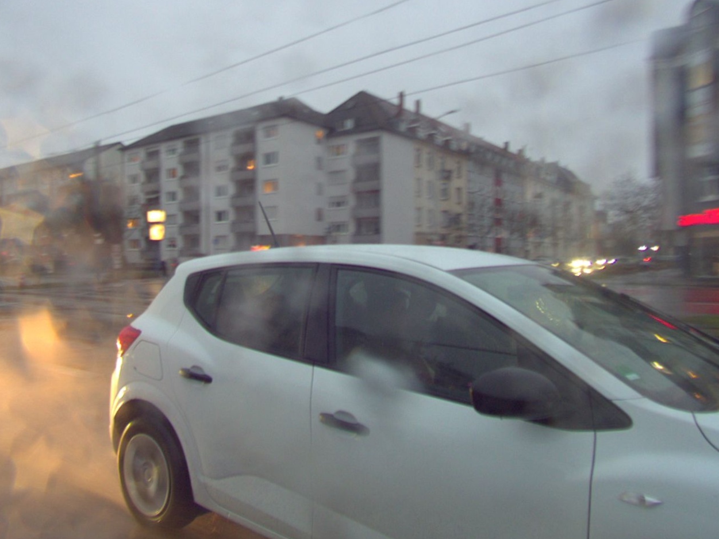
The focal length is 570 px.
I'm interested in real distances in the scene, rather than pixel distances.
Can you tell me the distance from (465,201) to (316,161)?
23941mm

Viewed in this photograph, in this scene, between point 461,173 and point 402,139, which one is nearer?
point 402,139

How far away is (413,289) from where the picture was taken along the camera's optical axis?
288 centimetres

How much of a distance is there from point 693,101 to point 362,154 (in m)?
30.1

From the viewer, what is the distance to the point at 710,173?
37.1 meters

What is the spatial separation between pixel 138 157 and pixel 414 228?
113 feet

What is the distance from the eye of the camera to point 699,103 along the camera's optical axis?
3692cm

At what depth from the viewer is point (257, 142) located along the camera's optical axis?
56867 mm

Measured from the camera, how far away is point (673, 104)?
3920cm

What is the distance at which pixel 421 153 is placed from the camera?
64746 mm

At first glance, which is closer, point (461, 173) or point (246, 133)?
point (246, 133)

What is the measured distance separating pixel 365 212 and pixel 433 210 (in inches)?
484

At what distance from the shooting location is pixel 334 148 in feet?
198

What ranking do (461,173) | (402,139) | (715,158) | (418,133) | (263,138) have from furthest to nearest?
(461,173)
(418,133)
(402,139)
(263,138)
(715,158)

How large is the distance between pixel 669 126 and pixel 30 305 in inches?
1550

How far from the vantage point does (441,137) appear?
7016cm

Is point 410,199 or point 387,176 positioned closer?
point 387,176

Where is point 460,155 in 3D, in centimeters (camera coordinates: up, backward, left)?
(1393, -7339, -1244)

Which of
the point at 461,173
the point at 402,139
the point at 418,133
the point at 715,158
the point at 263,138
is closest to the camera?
the point at 715,158

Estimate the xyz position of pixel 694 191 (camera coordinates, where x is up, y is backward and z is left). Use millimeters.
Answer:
(4705, -37992, -20311)

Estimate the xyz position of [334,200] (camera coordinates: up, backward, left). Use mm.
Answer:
(7106, -60342, 2682)

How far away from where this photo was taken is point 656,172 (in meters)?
41.6

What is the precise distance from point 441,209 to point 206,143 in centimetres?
2808
